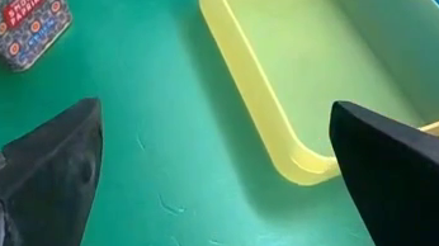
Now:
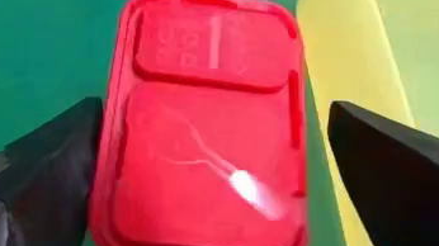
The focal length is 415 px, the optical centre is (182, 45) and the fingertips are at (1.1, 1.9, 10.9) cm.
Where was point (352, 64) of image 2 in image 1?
[230, 36]
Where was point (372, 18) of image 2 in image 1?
[225, 7]
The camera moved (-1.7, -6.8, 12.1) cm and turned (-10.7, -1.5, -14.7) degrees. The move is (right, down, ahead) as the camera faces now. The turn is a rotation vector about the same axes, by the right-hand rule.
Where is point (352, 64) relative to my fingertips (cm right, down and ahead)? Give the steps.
Same point in image 1: (230, 36)
Lens distortion: small
Without the rotation = (230, 36) rotated by (10.7, 1.5, 14.7) degrees = (253, -28)
Disparity in x = 253 - 352 = -99 px
Pixels from centre = 253 - 182 = 71 px
Depth = (focal length * move right - pixels from centre * move ahead) / disparity = (415 * (-1.7) - 71 * 12.1) / (-99) = (-705.5 - 859.1) / (-99) = -1564.6 / (-99) = 15.8 cm
Right of the camera = (x - centre x) * depth / focal length = (352 - 182) * 15.8 / 415 = 6.5 cm
Down from the camera = (y - centre y) * depth / focal length = (64 - 45) * 15.8 / 415 = 0.7 cm
Offset = (right, down, depth) - fingertips = (6.5, 0.7, 15.8) - (1.1, 1.9, 10.9) = (5.4, -1.2, 4.9) cm
If I closed now, would that point be between the fingertips? no
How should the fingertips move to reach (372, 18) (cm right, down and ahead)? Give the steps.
Same point in image 1: (225, 7)
Lens distortion: small
Without the rotation = (225, 7) rotated by (10.7, 1.5, 14.7) degrees = (256, -59)
Disparity in x = 256 - 372 = -116 px
Pixels from centre = 256 - 182 = 74 px
Depth = (focal length * move right - pixels from centre * move ahead) / disparity = (415 * (-1.7) - 74 * 12.1) / (-116) = (-705.5 - 895.4) / (-116) = -1600.9 / (-116) = 13.8 cm
Right of the camera = (x - centre x) * depth / focal length = (372 - 182) * 13.8 / 415 = 6.3 cm
Down from the camera = (y - centre y) * depth / focal length = (18 - 45) * 13.8 / 415 = -0.9 cm
Offset = (right, down, depth) - fingertips = (6.3, -0.9, 13.8) - (1.1, 1.9, 10.9) = (5.2, -2.8, 2.9) cm
If I closed now, would that point be between the fingertips? no
